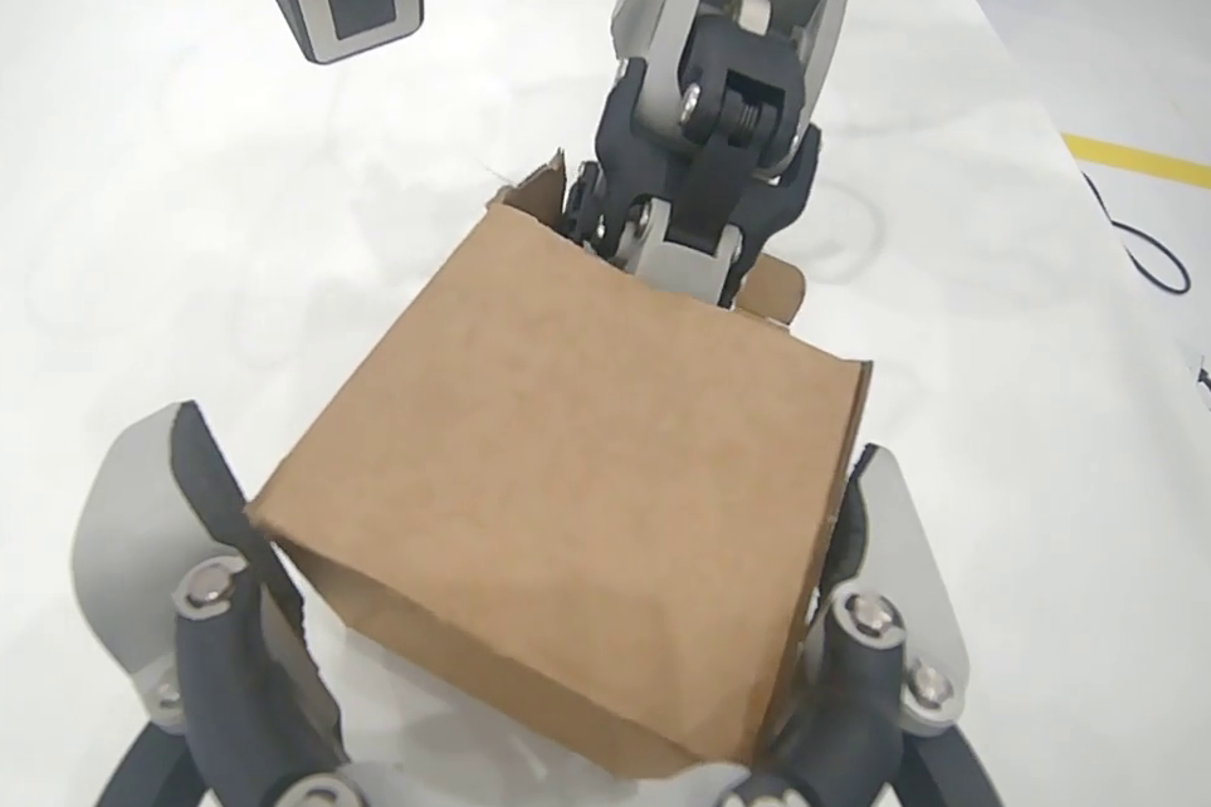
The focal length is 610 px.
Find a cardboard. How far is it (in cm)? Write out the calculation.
Pixel: (572, 488)
Opposite edges: (381, 341), (814, 583)
Size in the image = sqrt((814 - 381)**2 + (583 - 341)**2) = 496 px
Physical size ~ 8.2 cm
Distance from the camera = focal length * physical size / size in the image = 610 * 8.2 / 496 = 10.1 cm
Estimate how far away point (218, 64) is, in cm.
26.6
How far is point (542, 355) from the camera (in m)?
0.106
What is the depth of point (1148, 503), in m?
0.200
